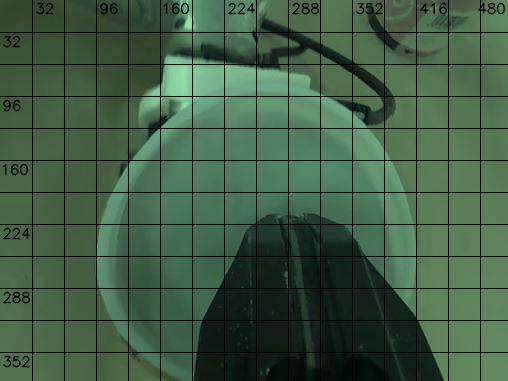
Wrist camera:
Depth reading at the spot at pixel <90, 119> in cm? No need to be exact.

23 cm

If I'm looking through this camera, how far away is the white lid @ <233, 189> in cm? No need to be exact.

10 cm

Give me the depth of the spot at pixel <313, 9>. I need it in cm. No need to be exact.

28 cm

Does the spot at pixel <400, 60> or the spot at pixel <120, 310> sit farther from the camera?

the spot at pixel <400, 60>

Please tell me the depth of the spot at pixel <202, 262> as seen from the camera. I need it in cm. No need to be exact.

10 cm

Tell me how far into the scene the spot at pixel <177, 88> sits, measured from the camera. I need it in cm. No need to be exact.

13 cm

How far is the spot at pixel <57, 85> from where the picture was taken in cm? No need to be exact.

23 cm

